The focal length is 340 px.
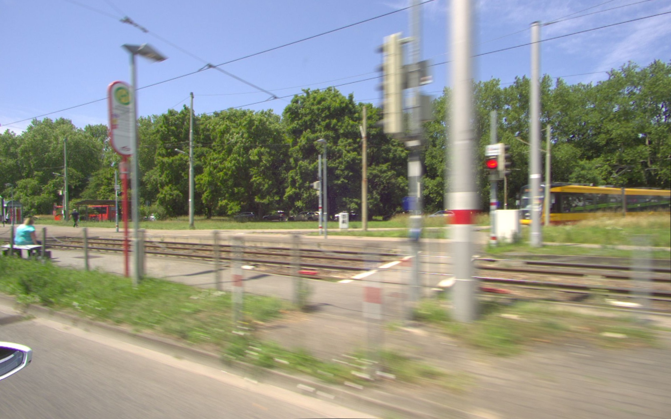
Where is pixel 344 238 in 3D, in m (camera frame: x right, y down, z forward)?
(0.39, 1.05, 16.56)

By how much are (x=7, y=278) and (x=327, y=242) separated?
374 inches

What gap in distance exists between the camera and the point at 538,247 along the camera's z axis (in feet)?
36.5

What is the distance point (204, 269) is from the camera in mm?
7903

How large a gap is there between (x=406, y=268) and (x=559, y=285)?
4542 millimetres

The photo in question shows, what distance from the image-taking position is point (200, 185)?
4319 cm

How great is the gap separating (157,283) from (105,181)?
88038mm

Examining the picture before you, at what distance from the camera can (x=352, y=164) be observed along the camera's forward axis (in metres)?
38.5

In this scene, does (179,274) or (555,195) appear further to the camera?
(555,195)

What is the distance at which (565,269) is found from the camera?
9.10m

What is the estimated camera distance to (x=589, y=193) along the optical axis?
28279mm

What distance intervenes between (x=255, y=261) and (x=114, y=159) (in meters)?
79.3

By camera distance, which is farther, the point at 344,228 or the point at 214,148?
the point at 214,148

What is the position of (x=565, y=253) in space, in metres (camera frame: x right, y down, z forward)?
(6.76, 1.07, 10.11)

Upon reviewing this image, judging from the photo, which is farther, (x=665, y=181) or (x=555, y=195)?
(x=665, y=181)

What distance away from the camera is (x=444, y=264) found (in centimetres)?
929

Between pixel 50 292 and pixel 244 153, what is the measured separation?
36.6 m

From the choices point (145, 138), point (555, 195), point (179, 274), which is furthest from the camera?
point (145, 138)

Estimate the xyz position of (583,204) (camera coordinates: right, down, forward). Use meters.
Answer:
(20.12, -0.89, 27.94)

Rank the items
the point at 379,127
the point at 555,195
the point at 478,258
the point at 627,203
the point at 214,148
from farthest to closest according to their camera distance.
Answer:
the point at 214,148, the point at 627,203, the point at 555,195, the point at 478,258, the point at 379,127

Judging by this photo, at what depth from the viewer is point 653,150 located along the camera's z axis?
48910 mm

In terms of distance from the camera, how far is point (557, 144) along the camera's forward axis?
57.8 metres

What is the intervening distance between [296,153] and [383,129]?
3557 centimetres
